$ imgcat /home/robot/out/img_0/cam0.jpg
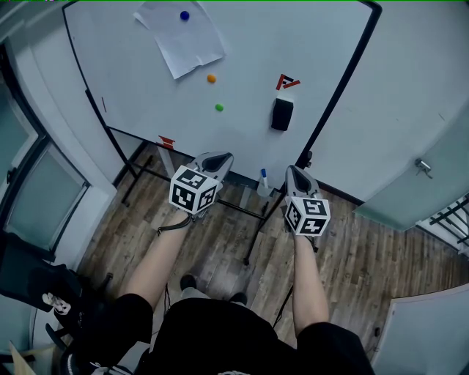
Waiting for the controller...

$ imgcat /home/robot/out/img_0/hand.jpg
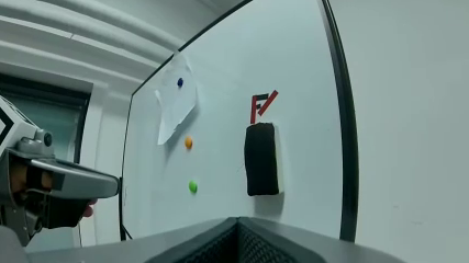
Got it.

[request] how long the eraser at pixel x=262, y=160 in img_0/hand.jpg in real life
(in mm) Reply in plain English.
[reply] 114 mm, roughly.
